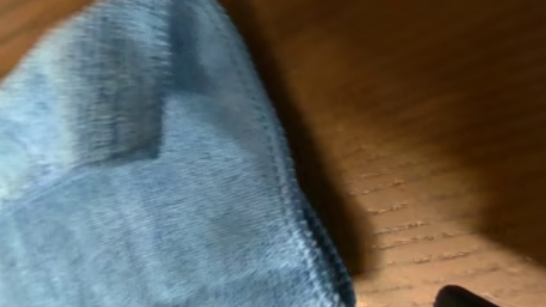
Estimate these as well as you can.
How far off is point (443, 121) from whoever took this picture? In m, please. Looks like 0.124 metres.
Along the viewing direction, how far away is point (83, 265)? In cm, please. About 17.1 centimetres from the camera.
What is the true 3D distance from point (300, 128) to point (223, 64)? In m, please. Roughly 0.030 metres.
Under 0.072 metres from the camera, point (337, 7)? No
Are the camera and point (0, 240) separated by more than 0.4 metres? No
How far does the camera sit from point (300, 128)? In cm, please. 13.9 centimetres, roughly.
